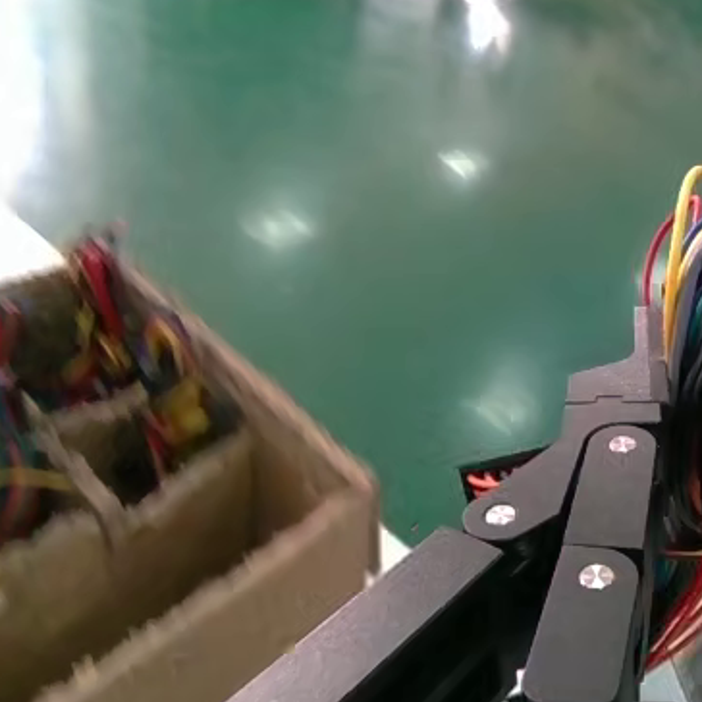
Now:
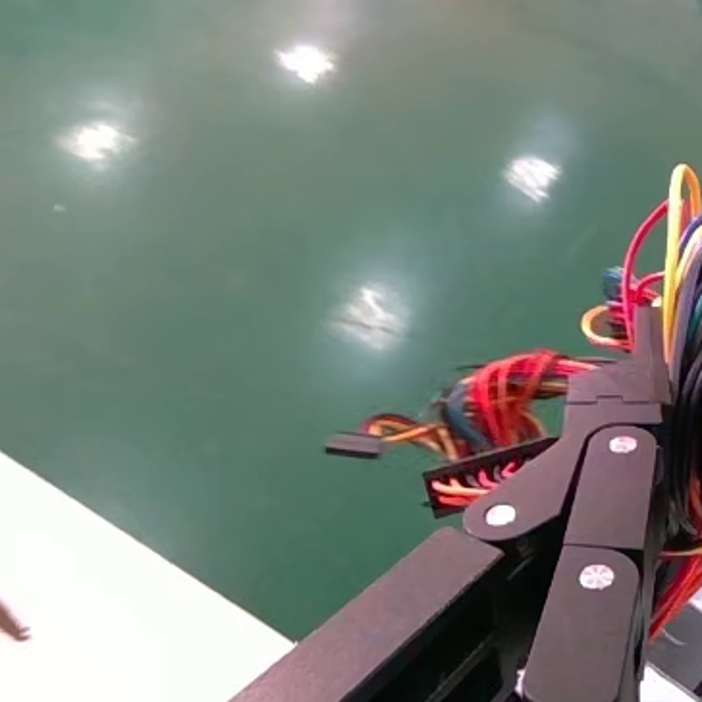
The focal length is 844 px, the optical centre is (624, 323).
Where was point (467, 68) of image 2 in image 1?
[625, 180]
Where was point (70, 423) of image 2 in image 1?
hidden
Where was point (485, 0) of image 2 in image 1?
[643, 121]
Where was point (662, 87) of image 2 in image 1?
out of view
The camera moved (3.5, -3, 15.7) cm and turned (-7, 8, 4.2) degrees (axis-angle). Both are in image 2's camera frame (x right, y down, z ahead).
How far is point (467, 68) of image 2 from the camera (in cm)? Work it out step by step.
Same point in image 1: (625, 180)
Lens distortion: small
With the camera's turn undone = (625, 180) rotated by (7, -8, -4.2) degrees = (490, 74)
Parallax in x = 490 - 467 = 23 px
Pixels from centre = 490 - 624 = -134 px
Depth = (focal length × move right - pixels from centre × move ahead) / parallax = (844 × 3.5 - (-134) × 15.7) / 23 = (2954 - (-2103.8)) / 23 = 5057.8 / 23 = 219.9 cm
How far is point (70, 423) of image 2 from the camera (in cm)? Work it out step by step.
Same point in image 1: hidden, so can't triangulate
Depth by eye ≈ 121.9 cm
